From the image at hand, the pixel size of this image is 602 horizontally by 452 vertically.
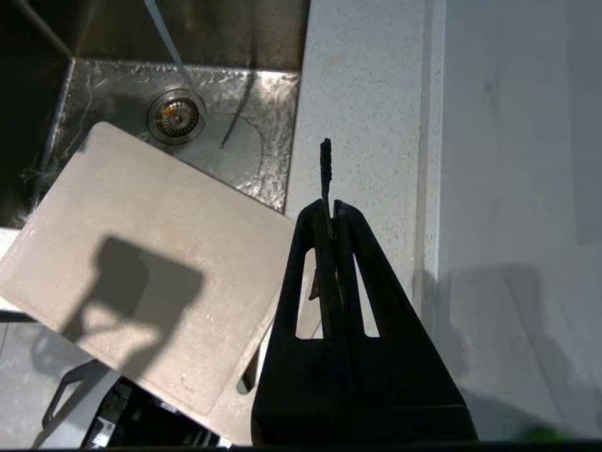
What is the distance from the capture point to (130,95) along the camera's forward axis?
830 millimetres

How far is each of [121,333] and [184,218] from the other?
16.2cm

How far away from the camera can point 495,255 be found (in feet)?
1.060

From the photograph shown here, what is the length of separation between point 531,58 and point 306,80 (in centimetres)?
34.2

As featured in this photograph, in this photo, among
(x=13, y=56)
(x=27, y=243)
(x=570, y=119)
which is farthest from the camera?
(x=13, y=56)

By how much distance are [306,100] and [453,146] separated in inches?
8.67

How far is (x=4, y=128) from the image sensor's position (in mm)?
712

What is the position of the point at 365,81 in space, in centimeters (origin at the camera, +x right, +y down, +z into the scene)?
(9.1, -20.6, 57.7)

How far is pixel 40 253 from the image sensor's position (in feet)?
1.624

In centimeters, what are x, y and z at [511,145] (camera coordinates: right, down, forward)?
(16.1, -6.2, 31.1)

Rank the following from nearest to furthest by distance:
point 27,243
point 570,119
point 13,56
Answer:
point 570,119
point 27,243
point 13,56

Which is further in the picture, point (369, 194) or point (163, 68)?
point (163, 68)

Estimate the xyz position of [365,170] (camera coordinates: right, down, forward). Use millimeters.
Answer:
(86, -74, 547)

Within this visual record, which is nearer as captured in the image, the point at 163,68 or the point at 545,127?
the point at 545,127

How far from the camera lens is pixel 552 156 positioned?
0.253m

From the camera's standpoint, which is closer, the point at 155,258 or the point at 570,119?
the point at 570,119

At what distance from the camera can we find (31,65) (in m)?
0.759

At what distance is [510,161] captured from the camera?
12.21 inches

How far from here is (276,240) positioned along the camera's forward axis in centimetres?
52.3

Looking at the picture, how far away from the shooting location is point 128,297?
498 millimetres

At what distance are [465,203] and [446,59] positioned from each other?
0.222m

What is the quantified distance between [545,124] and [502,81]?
0.090m

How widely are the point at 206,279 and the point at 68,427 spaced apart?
89.7cm
